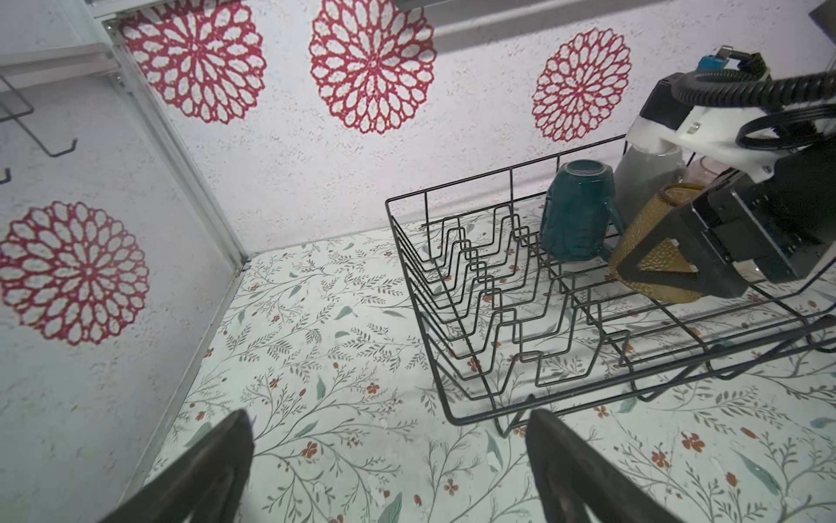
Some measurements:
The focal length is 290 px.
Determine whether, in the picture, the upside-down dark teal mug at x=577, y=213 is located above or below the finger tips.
The upside-down dark teal mug at x=577, y=213 appears above the finger tips in the picture.
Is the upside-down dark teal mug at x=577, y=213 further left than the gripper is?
no
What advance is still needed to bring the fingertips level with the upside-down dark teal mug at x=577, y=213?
29.5 cm ahead.
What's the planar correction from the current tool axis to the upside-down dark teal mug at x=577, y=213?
It's 22.9 cm to the right and 3.2 cm down in the gripper's frame.
